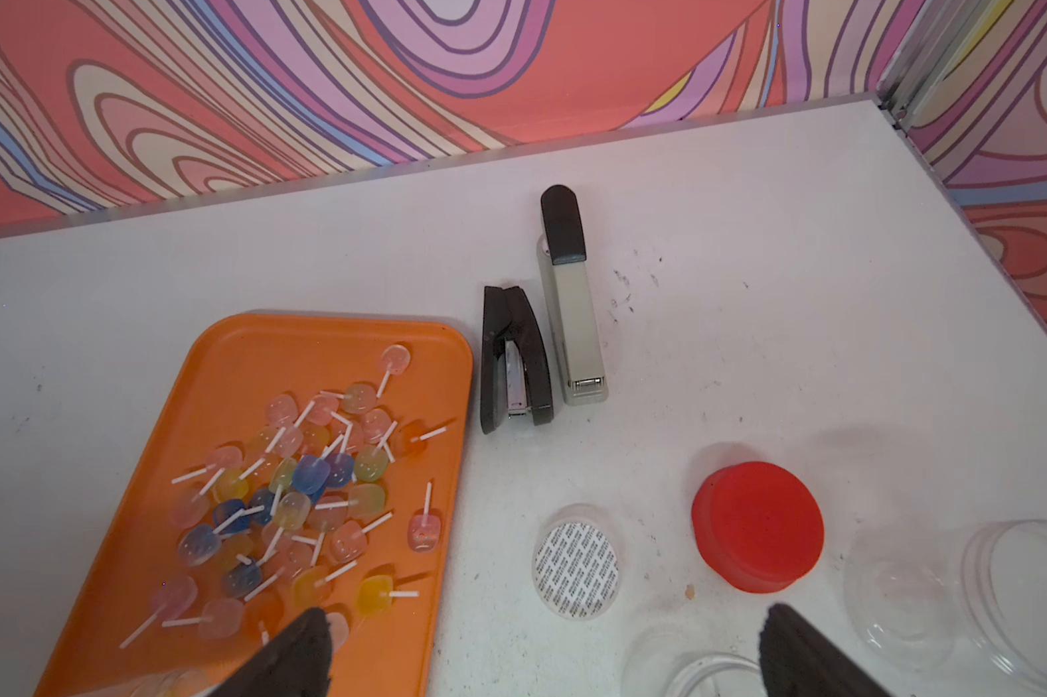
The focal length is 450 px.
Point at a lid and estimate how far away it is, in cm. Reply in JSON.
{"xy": [756, 525], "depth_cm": 26.0}
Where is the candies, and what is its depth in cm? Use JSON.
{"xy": [302, 482], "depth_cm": 29.5}
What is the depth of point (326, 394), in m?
0.33
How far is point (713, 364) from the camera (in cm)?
33.8
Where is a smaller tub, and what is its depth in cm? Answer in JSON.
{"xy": [692, 696], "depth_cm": 25.2}
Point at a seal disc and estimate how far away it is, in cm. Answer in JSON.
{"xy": [577, 560], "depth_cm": 28.2}
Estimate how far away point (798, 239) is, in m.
0.39
